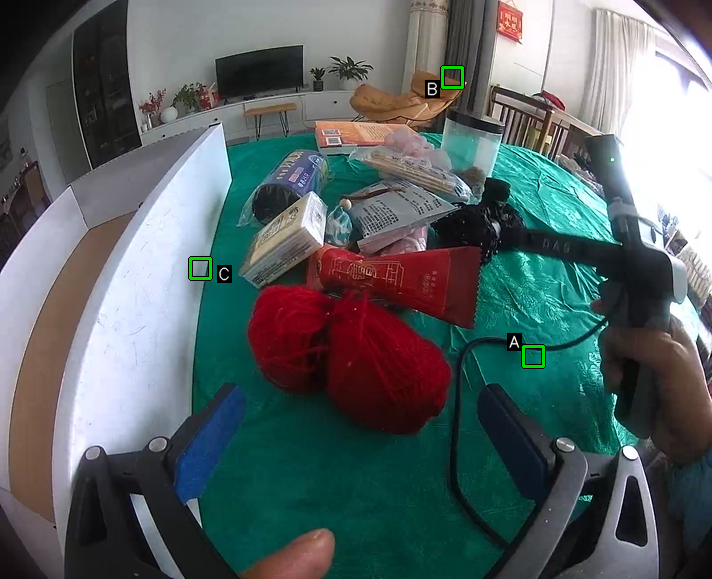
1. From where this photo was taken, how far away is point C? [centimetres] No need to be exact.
21 centimetres
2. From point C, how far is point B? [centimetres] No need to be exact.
290 centimetres
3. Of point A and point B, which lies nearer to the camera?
point A
